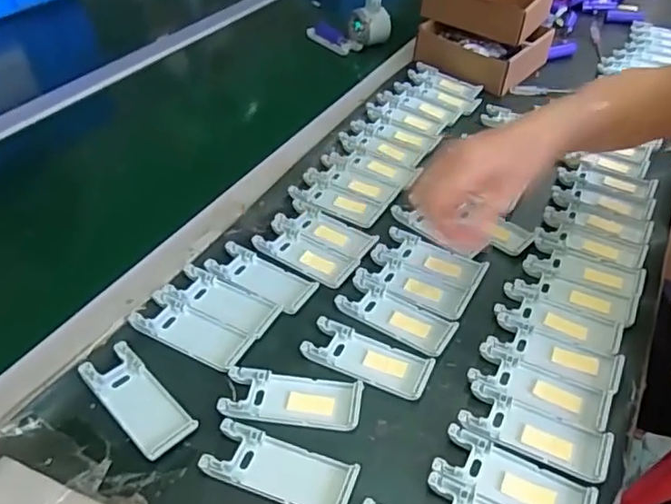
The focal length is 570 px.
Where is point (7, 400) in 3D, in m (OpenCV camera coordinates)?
(-0.246, 0.112, 0.448)

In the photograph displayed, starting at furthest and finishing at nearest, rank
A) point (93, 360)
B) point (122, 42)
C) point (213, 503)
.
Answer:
point (122, 42), point (93, 360), point (213, 503)

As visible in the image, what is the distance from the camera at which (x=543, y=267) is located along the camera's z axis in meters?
0.544

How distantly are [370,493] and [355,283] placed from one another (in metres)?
0.194

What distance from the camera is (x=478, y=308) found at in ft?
1.661

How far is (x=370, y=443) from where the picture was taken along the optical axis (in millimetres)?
418

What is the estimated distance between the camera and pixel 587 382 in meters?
0.448

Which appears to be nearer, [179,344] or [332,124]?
[179,344]

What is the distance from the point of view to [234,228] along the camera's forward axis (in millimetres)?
585

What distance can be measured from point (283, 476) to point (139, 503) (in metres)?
0.093

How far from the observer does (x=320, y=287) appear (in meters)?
0.527

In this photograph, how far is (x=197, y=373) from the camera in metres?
0.459

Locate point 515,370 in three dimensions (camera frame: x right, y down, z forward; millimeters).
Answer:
(147, 97, 463)

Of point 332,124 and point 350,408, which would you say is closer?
point 350,408

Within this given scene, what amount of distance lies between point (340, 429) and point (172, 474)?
0.392 feet

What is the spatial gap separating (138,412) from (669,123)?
0.522m

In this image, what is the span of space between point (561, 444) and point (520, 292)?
0.149 m

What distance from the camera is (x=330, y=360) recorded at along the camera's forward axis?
470mm

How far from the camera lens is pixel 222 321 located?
0.500 meters

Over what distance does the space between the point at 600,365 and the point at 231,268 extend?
0.334 m

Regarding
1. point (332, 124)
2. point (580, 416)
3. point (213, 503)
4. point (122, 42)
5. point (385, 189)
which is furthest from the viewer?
point (122, 42)

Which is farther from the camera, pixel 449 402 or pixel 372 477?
pixel 449 402

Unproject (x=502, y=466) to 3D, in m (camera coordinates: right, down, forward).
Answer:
(0.118, 0.151, 0.404)
